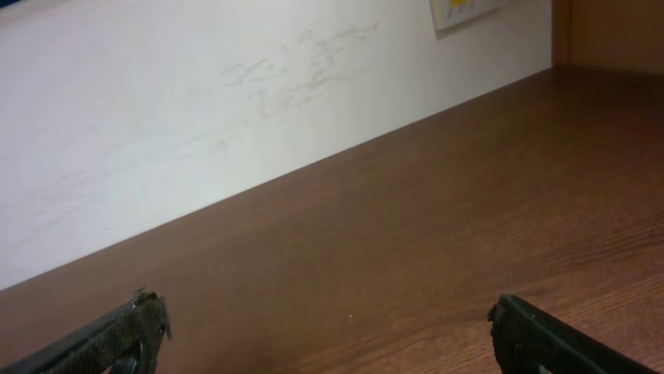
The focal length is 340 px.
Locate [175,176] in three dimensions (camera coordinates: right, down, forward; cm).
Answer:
(-27.2, -1.7, 59.7)

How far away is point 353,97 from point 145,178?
39.3cm

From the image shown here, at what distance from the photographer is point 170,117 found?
0.555 m

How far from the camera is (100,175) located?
57.1cm

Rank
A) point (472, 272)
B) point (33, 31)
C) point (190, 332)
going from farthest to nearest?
point (33, 31) → point (190, 332) → point (472, 272)

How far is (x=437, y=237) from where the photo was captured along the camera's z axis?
0.358m

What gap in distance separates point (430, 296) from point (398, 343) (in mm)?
52

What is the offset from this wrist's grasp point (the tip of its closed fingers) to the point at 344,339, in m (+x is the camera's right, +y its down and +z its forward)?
(0.014, 0.097, 0.194)

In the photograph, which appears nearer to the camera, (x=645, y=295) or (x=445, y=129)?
(x=645, y=295)

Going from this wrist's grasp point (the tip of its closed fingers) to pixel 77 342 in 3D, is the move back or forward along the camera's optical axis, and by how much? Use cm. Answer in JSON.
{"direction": "back", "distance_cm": 3.0}

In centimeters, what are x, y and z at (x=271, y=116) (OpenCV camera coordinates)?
(-10.0, -12.0, 58.6)

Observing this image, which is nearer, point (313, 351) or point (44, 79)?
point (313, 351)

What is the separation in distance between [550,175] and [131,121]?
0.605 m

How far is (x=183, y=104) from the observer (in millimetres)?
550

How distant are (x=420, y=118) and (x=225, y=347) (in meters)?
0.508

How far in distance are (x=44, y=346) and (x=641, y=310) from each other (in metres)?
0.620

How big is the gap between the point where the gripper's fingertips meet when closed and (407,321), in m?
0.215

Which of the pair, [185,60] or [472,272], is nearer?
[472,272]

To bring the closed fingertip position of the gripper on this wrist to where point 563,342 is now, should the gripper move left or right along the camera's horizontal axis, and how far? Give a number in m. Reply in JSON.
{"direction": "right", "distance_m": 0.047}

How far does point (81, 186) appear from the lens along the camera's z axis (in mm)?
573

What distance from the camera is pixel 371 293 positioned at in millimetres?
322

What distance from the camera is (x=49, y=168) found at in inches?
21.69

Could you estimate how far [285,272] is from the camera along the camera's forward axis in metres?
0.391

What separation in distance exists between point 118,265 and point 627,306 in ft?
2.079

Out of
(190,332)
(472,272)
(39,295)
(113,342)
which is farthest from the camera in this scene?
(39,295)

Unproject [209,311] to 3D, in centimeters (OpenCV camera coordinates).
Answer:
(-13.5, 14.1, 37.8)

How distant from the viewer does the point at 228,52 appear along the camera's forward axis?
1.742ft
